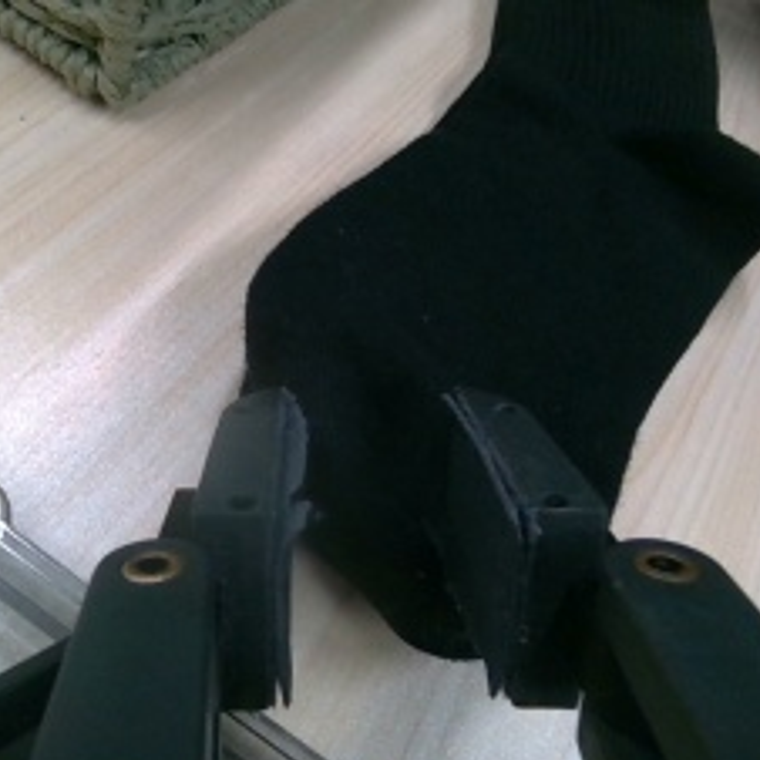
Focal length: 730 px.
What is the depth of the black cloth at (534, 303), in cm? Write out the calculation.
Physical size ~ 8.0 cm
Edges: (384, 165), (647, 406)
Apparent size = sqrt((647 - 384)**2 + (406 - 165)**2) = 357 px
Distance from the camera = focal length * physical size / apparent size = 730 * 8.0 / 357 = 16.4 cm
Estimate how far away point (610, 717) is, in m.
0.07
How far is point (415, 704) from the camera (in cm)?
11.8
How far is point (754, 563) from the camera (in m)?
0.16
